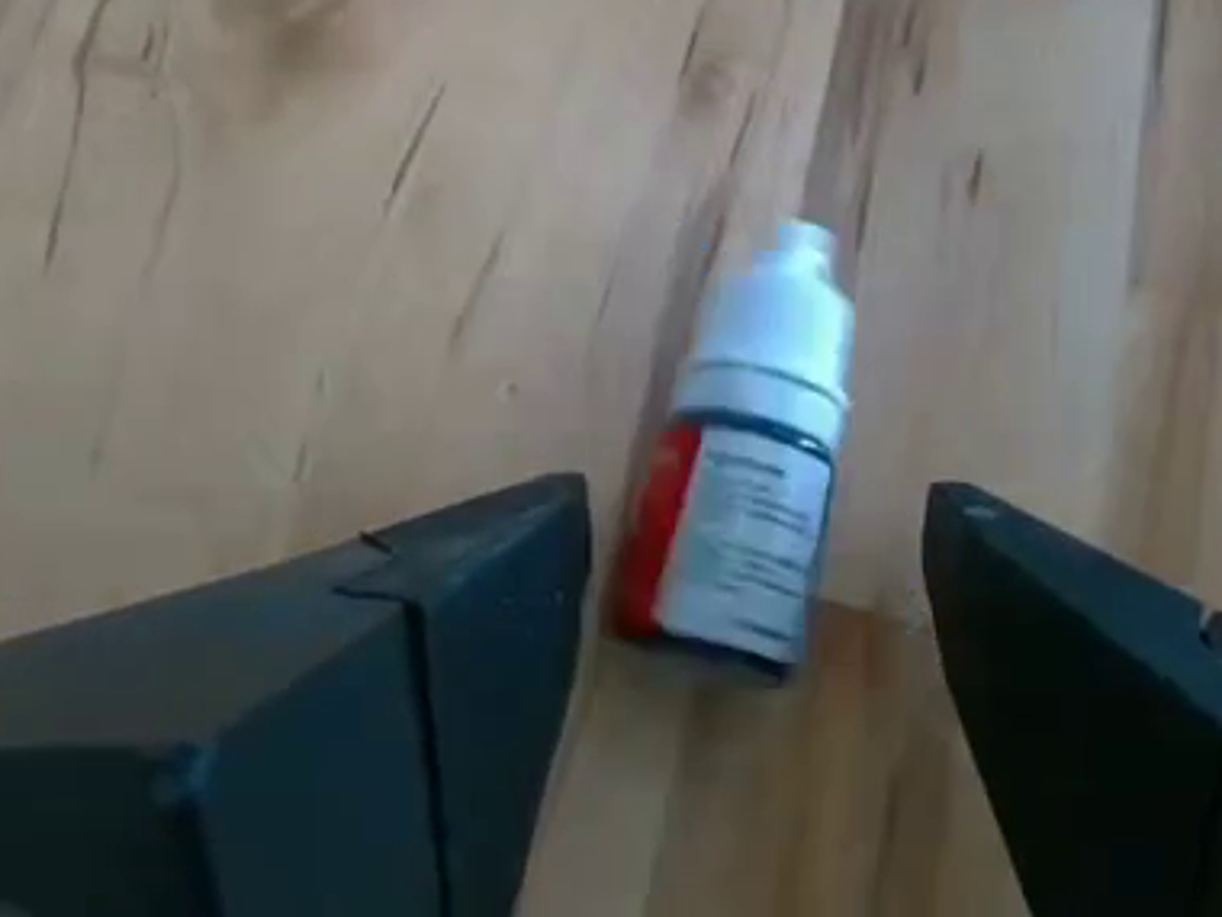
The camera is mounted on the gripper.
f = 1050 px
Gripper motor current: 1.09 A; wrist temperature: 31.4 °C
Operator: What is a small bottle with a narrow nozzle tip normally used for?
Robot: Dispensing liquid in drops
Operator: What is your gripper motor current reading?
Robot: My gripper motor current is 1.09 A.
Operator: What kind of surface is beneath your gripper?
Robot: It is a light wooden surface with dark grain marks.
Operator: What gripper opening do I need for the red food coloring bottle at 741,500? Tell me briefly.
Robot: About 1.6 cm, judging by the image.
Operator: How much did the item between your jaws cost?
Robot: I can't tell its price from the photo.
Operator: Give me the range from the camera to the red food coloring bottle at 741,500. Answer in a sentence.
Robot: The camera is 9.6 cm from the red food coloring bottle at 741,500.
